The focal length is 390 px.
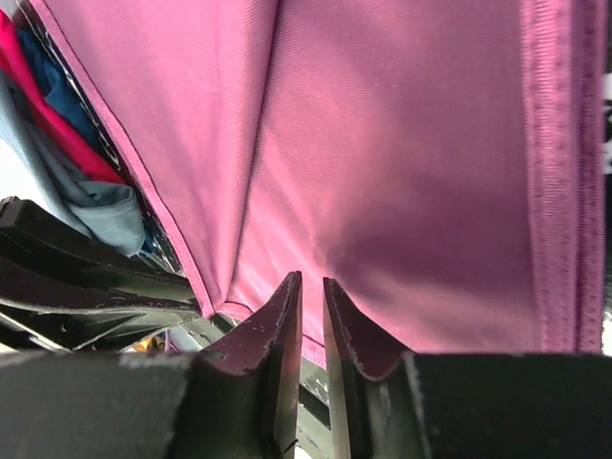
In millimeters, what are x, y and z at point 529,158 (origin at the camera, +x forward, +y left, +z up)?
(73, -43, 13)

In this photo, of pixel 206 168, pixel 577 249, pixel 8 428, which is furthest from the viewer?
pixel 206 168

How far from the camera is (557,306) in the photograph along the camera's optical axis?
86mm

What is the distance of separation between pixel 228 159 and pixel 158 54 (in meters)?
0.052

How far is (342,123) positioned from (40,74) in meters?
0.308

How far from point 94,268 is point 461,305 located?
22.7cm

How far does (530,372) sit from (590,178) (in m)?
0.052

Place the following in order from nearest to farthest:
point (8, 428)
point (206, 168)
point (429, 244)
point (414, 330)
point (8, 428) → point (429, 244) → point (414, 330) → point (206, 168)

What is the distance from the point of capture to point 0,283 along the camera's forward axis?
198 mm

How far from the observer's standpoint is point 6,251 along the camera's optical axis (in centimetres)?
22.0

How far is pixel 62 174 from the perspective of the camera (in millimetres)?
318

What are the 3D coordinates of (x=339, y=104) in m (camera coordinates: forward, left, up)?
(0.103, -0.009, 0.033)

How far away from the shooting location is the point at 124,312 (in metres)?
0.240

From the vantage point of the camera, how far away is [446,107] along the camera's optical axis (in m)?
0.080

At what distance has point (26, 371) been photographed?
3.3 centimetres

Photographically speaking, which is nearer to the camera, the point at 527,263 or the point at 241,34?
the point at 527,263

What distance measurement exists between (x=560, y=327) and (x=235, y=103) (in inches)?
4.35

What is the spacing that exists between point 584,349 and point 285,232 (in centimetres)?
10.9

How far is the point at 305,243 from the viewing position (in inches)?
6.28

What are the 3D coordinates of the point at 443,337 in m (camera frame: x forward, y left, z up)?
(0.125, -0.045, -0.035)

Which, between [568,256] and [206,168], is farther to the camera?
[206,168]

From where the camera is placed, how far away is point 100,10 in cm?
17.1
